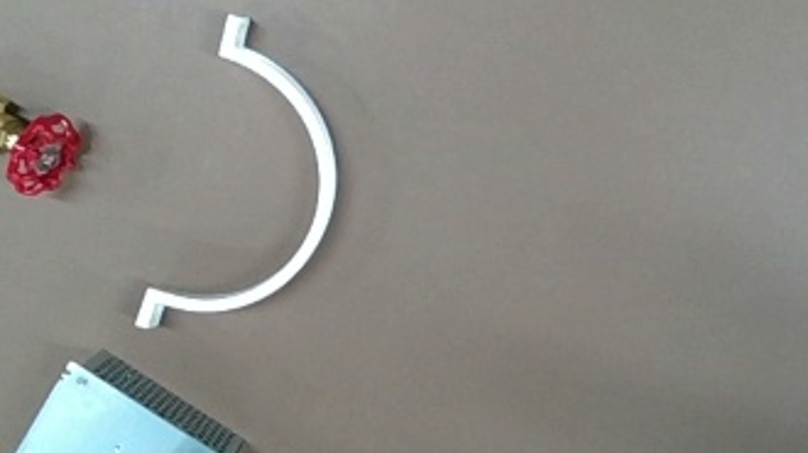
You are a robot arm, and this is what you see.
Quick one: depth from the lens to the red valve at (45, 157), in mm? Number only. 559
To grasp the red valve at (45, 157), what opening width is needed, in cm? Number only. 3.7
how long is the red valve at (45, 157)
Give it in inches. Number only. 2.0
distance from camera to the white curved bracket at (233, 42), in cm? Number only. 55.9
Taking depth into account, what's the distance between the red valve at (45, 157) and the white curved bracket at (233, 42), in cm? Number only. 13.1
